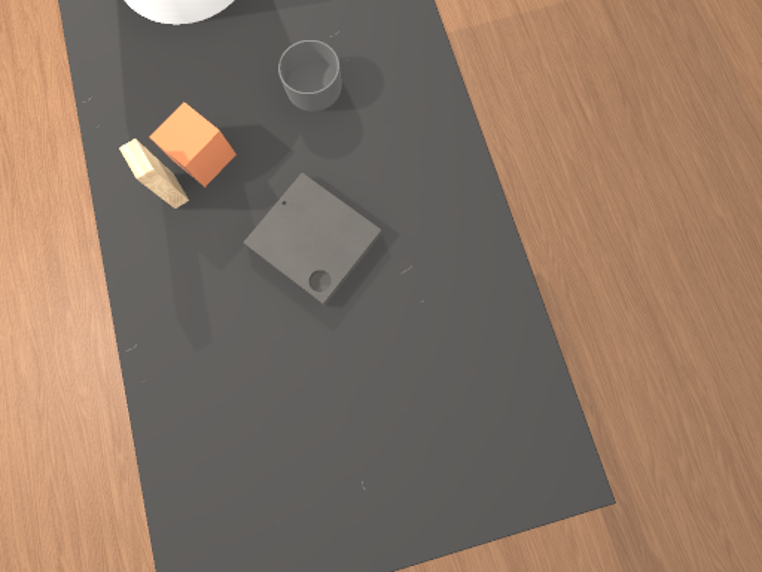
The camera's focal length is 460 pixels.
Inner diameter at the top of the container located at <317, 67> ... 7.2 centimetres
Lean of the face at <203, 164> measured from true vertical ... 0°
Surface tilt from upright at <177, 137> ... 90°
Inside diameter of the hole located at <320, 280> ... 2.7 centimetres
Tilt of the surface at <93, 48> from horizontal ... 0°
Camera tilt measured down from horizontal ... 79°
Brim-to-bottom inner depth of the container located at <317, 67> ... 3.7 centimetres
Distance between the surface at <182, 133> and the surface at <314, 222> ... 18.5 centimetres
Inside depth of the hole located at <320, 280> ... 0.9 centimetres
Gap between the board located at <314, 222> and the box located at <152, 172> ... 9.8 centimetres
